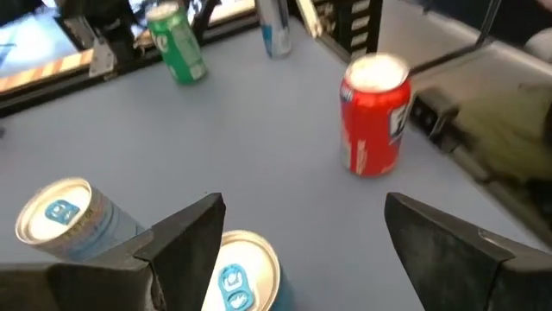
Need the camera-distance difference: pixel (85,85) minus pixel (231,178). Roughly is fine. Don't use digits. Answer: Twenty-one centimetres.
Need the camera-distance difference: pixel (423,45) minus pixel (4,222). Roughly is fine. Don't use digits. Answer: One hundred fifty-eight centimetres.
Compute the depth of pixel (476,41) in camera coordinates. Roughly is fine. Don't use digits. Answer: One hundred eighty-five centimetres.
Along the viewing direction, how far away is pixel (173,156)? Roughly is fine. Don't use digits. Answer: Forty-one centimetres.
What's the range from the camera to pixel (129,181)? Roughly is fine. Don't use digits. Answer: Thirty-nine centimetres.
